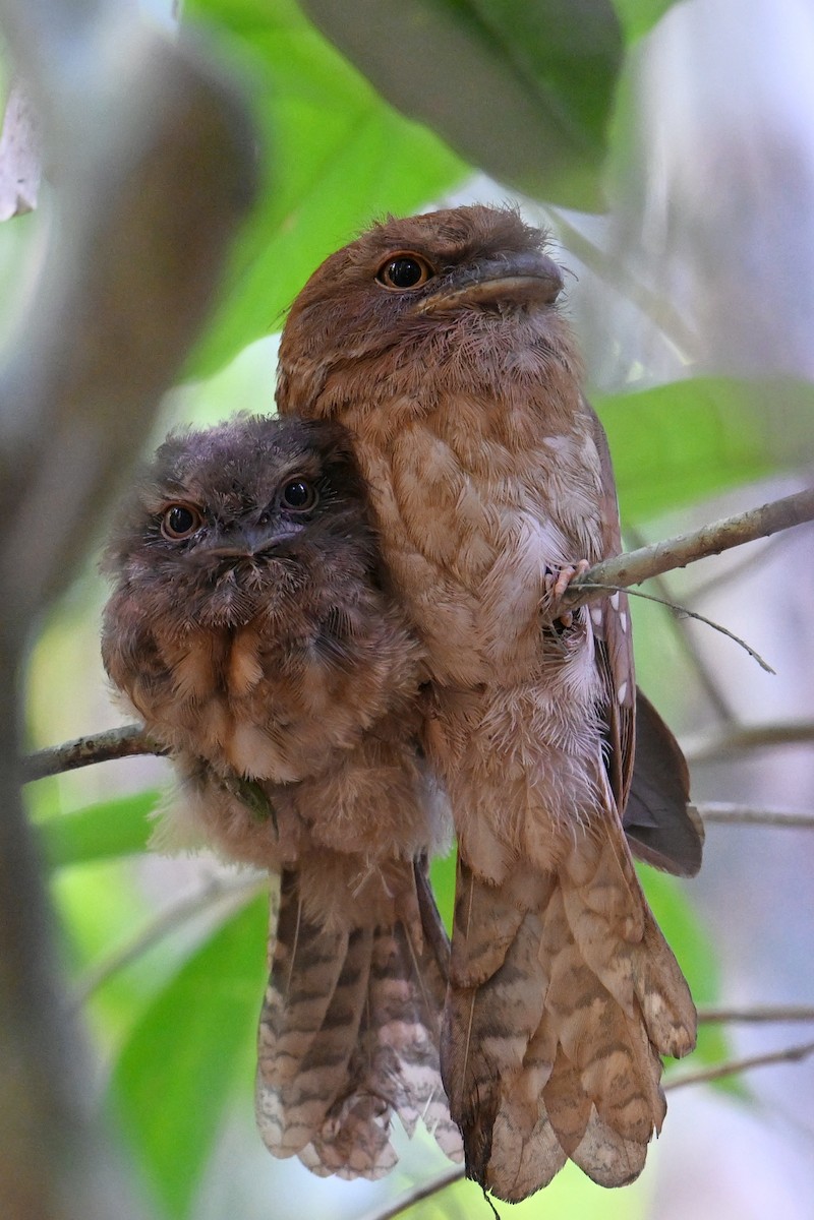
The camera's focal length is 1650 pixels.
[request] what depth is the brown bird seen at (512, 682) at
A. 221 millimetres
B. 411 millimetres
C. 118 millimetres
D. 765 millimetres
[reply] B
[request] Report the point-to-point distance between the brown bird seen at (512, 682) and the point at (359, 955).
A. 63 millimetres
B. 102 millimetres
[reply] B
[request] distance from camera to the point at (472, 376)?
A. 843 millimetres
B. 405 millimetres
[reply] B
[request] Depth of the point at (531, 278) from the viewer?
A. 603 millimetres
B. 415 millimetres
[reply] B
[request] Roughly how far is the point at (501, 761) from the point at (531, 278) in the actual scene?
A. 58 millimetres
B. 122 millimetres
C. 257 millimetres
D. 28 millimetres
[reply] B
